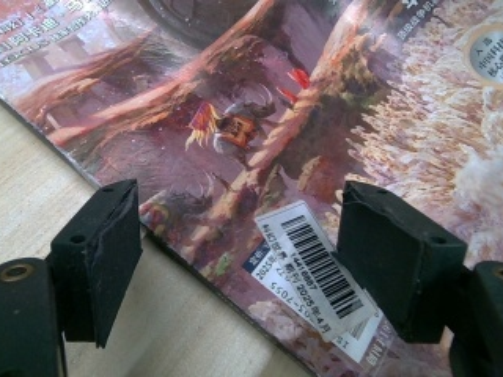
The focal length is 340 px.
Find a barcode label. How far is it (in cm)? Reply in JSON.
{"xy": [338, 303], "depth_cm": 10.3}
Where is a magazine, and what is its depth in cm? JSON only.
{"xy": [242, 102], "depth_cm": 13.5}
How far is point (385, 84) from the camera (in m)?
0.15
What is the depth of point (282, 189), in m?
0.12
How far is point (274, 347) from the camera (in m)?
0.10
